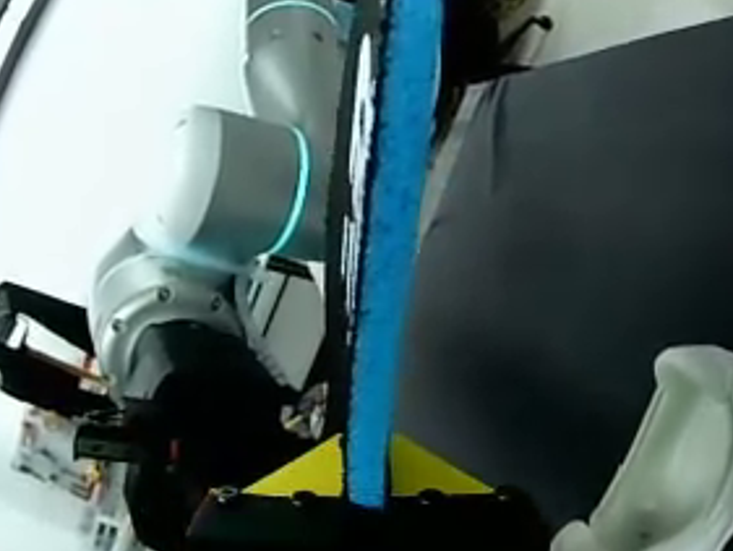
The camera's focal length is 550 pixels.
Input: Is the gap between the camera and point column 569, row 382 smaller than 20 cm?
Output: Nope.
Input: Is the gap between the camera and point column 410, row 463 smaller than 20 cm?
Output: Yep.
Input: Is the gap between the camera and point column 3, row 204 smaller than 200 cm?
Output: Nope.
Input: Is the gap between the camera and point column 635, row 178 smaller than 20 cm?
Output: Nope.
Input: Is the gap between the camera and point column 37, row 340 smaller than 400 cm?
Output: Yep.
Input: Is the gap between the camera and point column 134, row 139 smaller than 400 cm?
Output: Yep.
